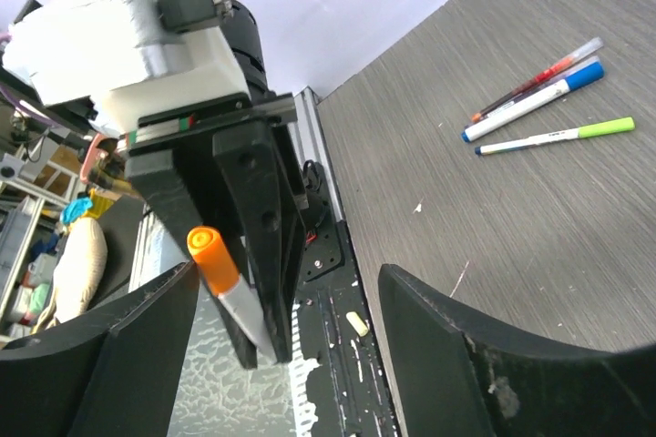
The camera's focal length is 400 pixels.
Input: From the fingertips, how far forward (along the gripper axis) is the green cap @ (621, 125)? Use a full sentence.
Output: Depth-wise, along the approach, the green cap @ (621, 125) lies in front of the fingers by 21.7 centimeters.
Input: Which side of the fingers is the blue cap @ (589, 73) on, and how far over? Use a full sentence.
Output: In the left-right direction, the blue cap @ (589, 73) is displaced from the claw by 30.5 centimeters right.
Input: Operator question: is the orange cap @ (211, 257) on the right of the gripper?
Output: No.
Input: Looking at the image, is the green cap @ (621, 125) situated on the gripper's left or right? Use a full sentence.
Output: Aligning the TCP with the green cap @ (621, 125) requires a shift to the right.
